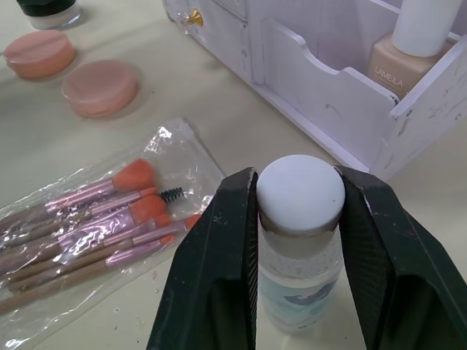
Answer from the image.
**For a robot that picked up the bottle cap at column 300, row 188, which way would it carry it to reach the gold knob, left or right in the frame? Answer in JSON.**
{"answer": "left"}

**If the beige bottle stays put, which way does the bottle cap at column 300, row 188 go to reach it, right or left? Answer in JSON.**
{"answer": "right"}

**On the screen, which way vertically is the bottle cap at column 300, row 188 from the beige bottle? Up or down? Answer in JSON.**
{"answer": "down"}

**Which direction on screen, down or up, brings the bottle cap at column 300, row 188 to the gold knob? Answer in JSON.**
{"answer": "up"}

